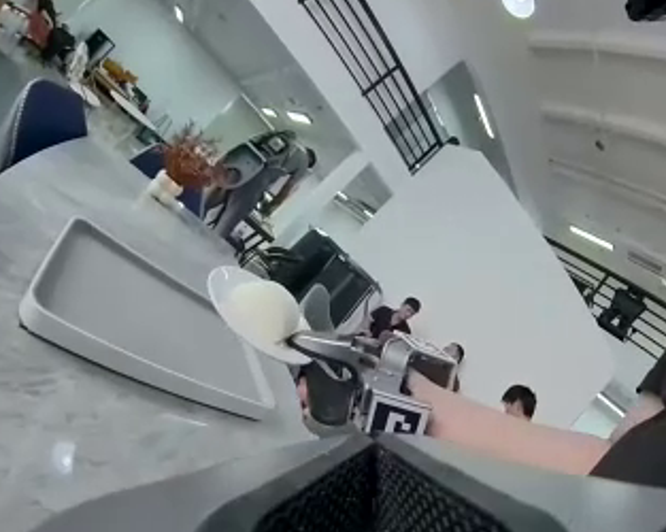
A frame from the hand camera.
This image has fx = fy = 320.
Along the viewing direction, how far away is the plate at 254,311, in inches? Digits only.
13.9

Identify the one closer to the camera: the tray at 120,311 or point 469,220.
tray at 120,311

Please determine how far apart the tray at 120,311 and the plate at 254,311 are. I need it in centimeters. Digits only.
22.4

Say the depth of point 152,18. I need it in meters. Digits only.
4.611

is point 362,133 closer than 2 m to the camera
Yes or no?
no

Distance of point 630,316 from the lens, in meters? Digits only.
3.261

